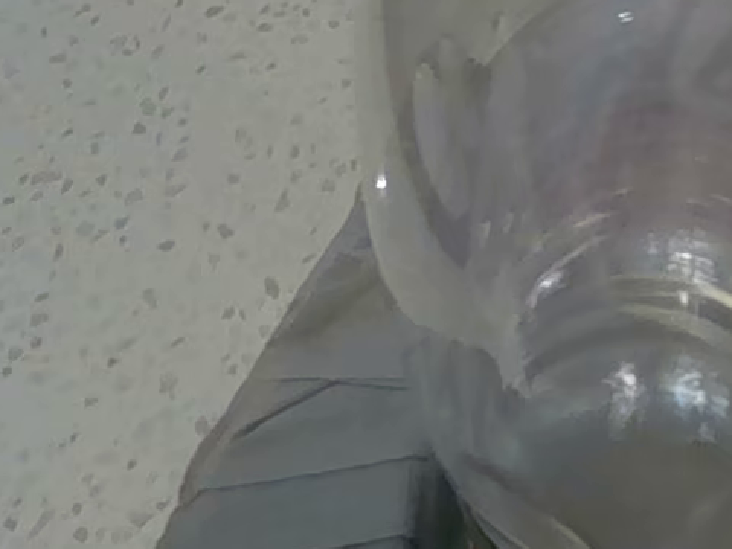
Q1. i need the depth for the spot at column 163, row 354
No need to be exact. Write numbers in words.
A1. Twenty-three centimetres

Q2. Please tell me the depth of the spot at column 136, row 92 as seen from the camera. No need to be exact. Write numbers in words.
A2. Twenty-six centimetres

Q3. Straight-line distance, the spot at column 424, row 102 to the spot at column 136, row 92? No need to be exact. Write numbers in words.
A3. Seven centimetres

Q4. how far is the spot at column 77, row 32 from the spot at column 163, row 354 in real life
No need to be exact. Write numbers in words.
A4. Nine centimetres

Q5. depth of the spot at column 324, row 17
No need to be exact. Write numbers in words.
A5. Twenty-five centimetres

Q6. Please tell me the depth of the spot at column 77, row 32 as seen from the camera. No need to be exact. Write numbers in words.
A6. Twenty-six centimetres

